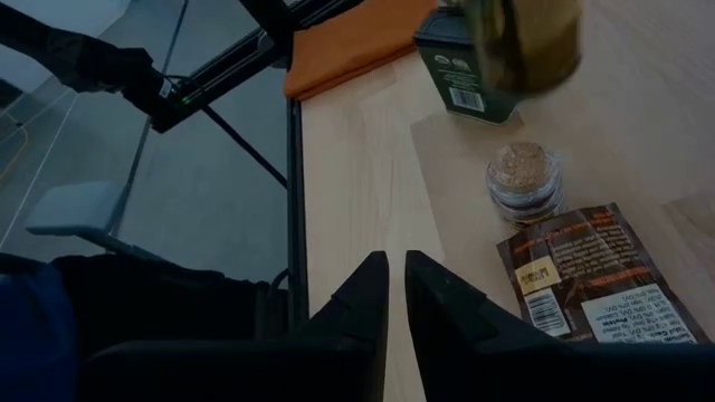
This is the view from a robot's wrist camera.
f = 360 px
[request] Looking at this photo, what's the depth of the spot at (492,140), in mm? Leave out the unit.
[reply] 284
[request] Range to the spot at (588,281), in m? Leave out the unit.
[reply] 0.192
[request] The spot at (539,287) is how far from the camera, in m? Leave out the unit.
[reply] 0.203
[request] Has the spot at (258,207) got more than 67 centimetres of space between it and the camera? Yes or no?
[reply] yes
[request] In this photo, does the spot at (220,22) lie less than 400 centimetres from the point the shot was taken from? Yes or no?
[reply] yes
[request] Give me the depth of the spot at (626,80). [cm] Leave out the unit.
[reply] 25.2
